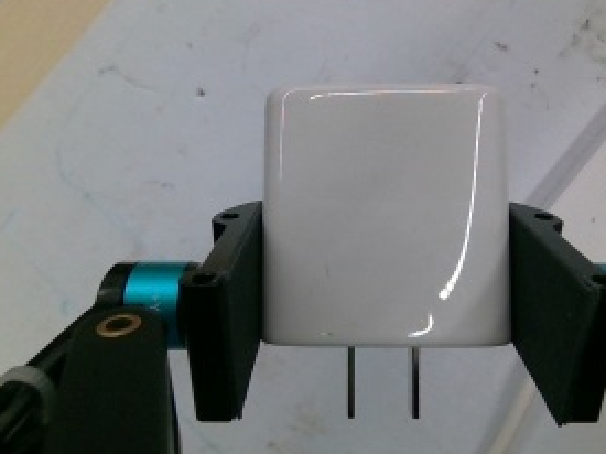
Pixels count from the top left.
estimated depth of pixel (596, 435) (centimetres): 21.8
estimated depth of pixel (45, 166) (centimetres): 30.8
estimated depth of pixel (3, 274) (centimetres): 30.2
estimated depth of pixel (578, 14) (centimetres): 25.0
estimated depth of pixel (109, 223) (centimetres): 29.2
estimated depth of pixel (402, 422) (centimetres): 23.9
